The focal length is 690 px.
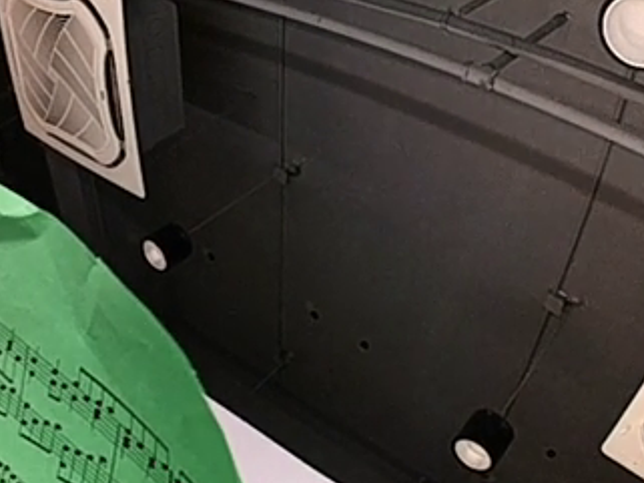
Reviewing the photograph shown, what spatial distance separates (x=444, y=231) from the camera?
9.520 ft

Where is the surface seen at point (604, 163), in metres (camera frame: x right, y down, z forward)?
(0.998, -0.287, 2.278)

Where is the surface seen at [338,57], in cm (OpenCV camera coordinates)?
(7.0, -75.7, 274.7)

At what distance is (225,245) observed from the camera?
387.0 cm

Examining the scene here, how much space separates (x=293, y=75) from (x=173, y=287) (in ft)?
6.136

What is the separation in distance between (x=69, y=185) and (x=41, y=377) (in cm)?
382.7

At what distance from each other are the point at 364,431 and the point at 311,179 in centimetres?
162.0

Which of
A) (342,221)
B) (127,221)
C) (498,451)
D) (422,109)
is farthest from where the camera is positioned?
(127,221)

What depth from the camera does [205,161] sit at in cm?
361.4

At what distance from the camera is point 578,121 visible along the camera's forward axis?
1697 millimetres

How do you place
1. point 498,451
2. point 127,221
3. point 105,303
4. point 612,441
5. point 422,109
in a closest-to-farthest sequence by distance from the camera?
point 105,303, point 612,441, point 498,451, point 422,109, point 127,221

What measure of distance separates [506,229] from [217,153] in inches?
62.29

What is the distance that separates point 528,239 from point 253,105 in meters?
1.405

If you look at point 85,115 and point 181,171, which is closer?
point 85,115

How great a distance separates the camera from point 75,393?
15.5cm

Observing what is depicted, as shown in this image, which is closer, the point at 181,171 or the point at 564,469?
the point at 564,469

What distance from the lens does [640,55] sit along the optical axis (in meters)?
1.281

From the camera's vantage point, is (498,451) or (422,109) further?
(422,109)

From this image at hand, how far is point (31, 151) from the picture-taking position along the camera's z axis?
3.605 m

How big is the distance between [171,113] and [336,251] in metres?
1.101

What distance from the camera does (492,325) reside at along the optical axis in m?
3.009

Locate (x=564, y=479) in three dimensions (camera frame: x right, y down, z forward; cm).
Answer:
(125.3, 119.4, 320.1)

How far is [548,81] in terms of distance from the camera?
80.89 inches
